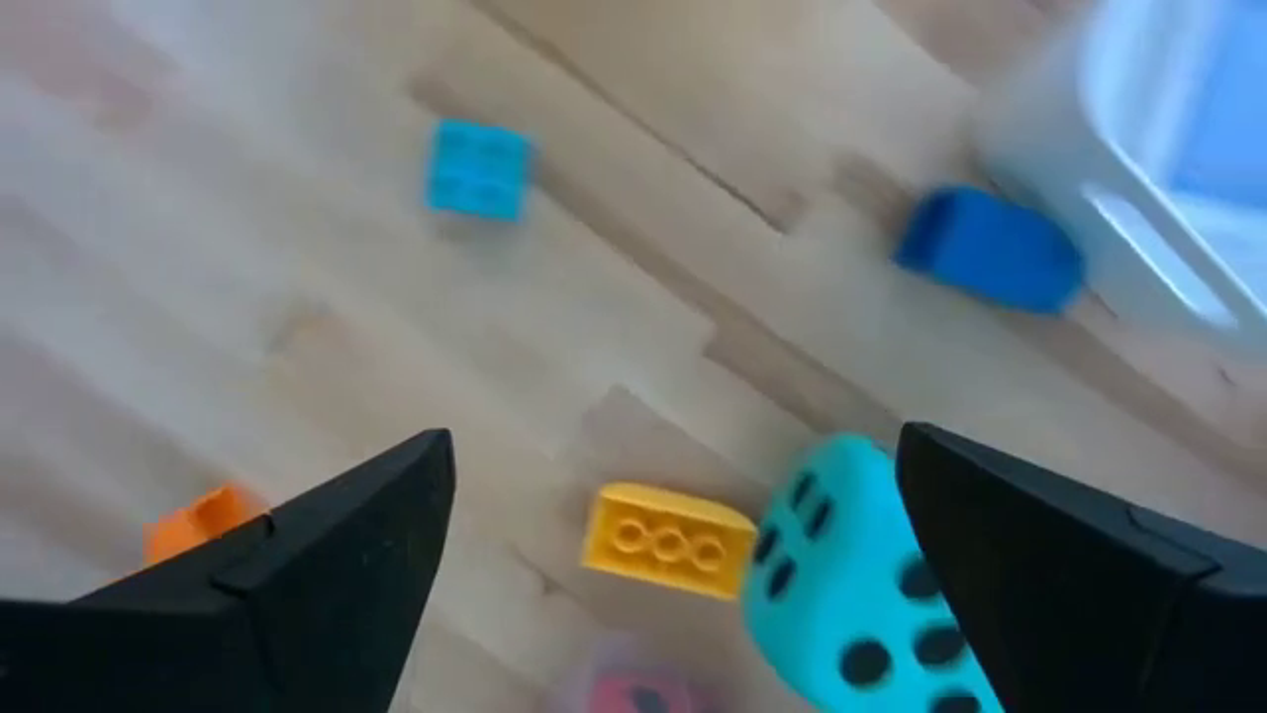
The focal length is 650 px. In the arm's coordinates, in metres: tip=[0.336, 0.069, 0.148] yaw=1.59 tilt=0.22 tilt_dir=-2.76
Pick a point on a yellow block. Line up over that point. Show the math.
Yellow block: pixel (670, 535)
Going straight down, the gripper lands at: (688, 341)
Error right in the image ≈ -0.006 m
Error up in the image ≈ -0.077 m
Image right, in the arm's axes = (cos(yaw), sin(yaw)) = (cos(1.59), sin(1.59)) = (-0.019, 1.000)
Image up, in the arm's axes = (-sin(yaw), cos(yaw)) = (-1.000, -0.019)
Move = error right × image right + error up × image up = -0.006 × (-0.019, 1.000) + (-0.077) × (-1.000, -0.019) = (0.077, -0.005) m
New position = tip + move = (0.336, 0.069) + (0.077, -0.005) = (0.413, 0.064) m
Distance to move = √(0.077² + (-0.005)²) = 0.077 m
Already lined up (within 0.02 m)? 0.077 ≥ 0.02, so no
